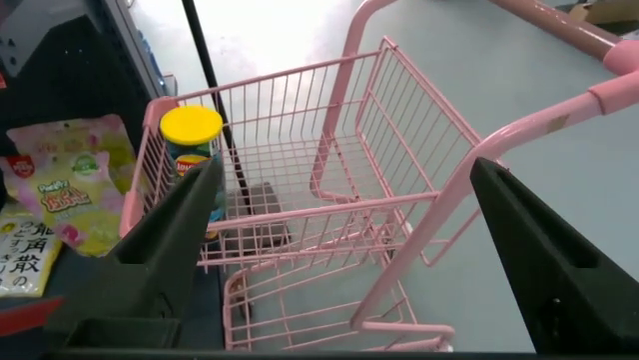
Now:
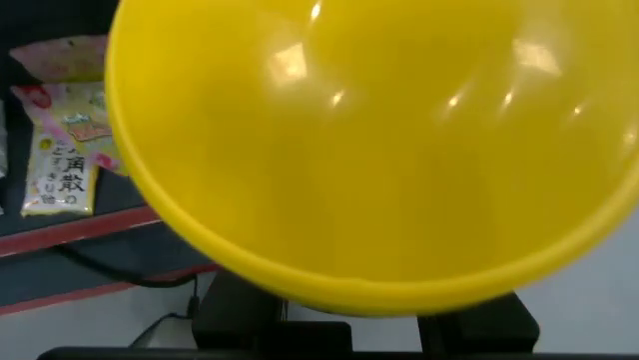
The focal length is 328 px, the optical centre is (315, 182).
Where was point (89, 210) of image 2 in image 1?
[38, 292]
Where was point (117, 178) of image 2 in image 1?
[78, 258]
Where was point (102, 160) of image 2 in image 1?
[68, 233]
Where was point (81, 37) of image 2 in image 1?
[77, 120]
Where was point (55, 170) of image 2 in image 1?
[11, 251]
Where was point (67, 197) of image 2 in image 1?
[17, 278]
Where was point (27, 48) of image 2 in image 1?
[25, 129]
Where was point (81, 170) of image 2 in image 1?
[40, 250]
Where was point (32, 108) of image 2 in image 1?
[12, 178]
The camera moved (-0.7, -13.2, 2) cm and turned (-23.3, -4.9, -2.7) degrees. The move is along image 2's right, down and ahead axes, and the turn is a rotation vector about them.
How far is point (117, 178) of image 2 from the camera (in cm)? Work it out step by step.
In image 1: (78, 258)
Lens distortion: small
Corrected for the turn = (78, 258) rotated by (23.3, 4.9, 2.7) degrees = (119, 112)
Shift in y = 112 - 178 = -66 px
Pixels from centre = 112 - 182 = -70 px
Depth = (focal length * move down - pixels from centre * move ahead) / shift = (328 * (-13.2) - (-70) * 2) / (-66) = (-4329.6 - (-140)) / (-66) = -4189.6 / (-66) = 63.5 cm
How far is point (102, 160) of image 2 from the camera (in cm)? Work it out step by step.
In image 1: (68, 233)
Lens distortion: small
Corrected for the turn = (68, 233) rotated by (23.3, 4.9, 2.7) degrees = (105, 87)
Shift in y = 87 - 160 = -73 px
Pixels from centre = 87 - 182 = -95 px
Depth = (focal length * move down - pixels from centre * move ahead) / shift = (328 * (-13.2) - (-95) * 2) / (-73) = (-4329.6 - (-190)) / (-73) = -4139.6 / (-73) = 56.7 cm
